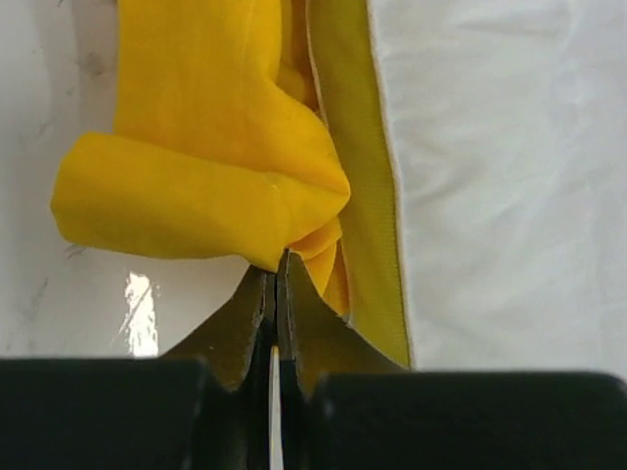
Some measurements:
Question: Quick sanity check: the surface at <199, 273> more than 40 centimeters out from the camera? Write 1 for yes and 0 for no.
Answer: 0

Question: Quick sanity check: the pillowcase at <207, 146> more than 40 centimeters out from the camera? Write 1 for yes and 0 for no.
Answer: 0

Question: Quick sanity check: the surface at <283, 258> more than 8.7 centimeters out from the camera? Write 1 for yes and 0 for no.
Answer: 1

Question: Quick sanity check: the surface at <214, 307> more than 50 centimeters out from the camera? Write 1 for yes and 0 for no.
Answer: 0

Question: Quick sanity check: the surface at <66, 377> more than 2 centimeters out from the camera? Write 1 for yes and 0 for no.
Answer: 1

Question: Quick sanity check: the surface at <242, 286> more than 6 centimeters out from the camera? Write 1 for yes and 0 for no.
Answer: 1

